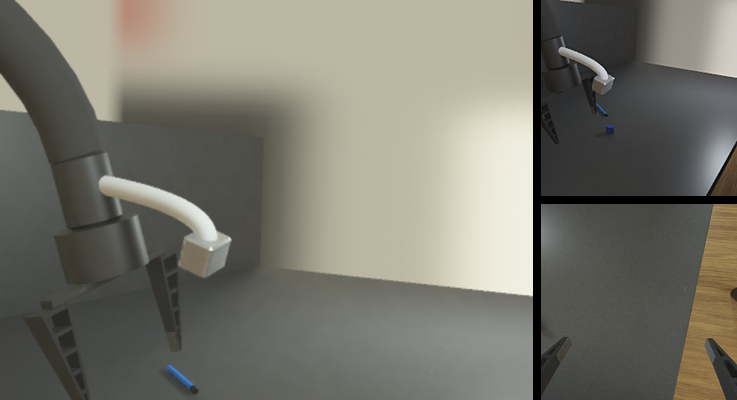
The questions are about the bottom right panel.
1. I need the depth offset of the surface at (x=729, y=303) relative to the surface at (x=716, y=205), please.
~18.0 cm
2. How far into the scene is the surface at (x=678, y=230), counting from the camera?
~22.5 cm
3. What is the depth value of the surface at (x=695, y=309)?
~111.5 cm
